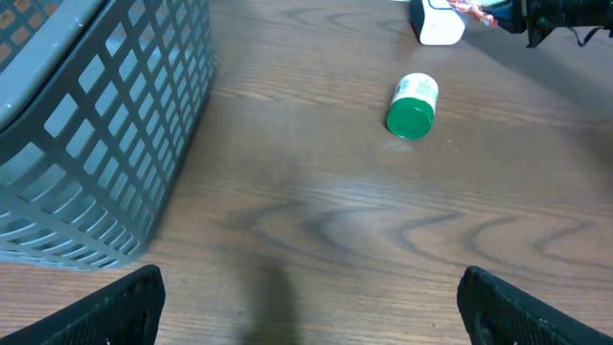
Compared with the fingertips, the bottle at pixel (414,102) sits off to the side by 15 cm right.
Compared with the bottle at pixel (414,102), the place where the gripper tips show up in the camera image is lower.
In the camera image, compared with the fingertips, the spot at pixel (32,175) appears higher.
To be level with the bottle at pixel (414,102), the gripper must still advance 38 cm.
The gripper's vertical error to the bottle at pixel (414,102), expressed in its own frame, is 3 cm down.
